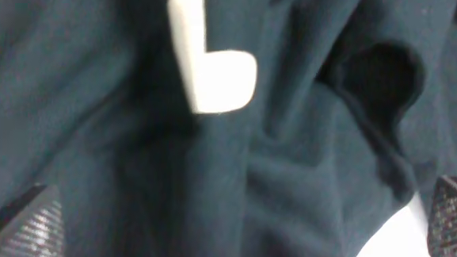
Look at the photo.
tool tip to the black fabric near (270, 191) (mm) = 72
